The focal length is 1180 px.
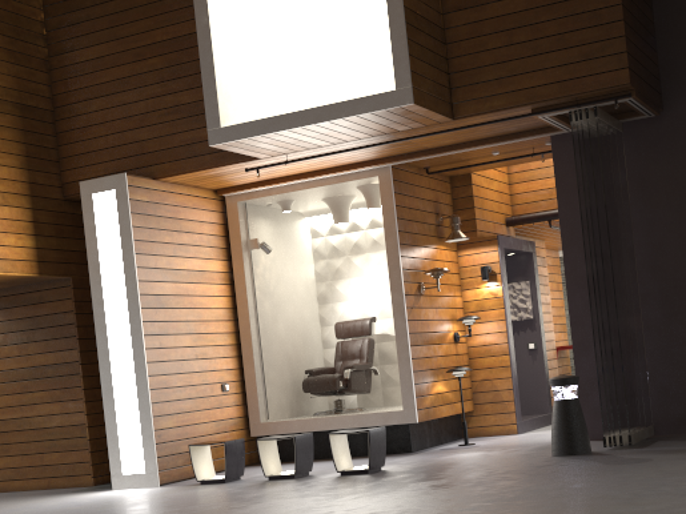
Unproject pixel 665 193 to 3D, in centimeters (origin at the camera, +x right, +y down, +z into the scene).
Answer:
(306, -60, 1124)

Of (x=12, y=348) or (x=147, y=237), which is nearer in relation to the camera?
(x=147, y=237)

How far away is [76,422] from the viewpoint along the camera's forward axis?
12.5 m

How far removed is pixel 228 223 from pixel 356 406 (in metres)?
2.82

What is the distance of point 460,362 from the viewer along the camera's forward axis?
13.4 metres

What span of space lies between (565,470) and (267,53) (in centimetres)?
519

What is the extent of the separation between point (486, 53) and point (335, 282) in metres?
4.61

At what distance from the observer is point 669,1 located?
37.1 ft

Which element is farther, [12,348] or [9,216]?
[12,348]

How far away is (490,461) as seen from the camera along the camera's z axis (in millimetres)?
10292

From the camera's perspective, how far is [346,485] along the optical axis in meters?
9.49

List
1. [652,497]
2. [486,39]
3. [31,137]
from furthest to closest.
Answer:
[31,137]
[486,39]
[652,497]

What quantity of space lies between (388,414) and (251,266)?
7.71 ft

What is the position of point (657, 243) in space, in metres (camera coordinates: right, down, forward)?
(3.00, -0.13, 11.25)

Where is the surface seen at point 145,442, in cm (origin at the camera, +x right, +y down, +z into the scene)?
(-193, 182, 1149)

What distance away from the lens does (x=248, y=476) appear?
1157 centimetres

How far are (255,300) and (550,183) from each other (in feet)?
13.7

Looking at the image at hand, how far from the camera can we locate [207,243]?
42.1 ft

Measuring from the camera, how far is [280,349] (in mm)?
13564

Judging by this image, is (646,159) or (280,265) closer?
(646,159)

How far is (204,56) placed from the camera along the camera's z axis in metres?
10.8

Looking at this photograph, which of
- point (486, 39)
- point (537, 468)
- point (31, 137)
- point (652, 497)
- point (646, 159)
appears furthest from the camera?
point (31, 137)

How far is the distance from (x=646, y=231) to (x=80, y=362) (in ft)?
19.5
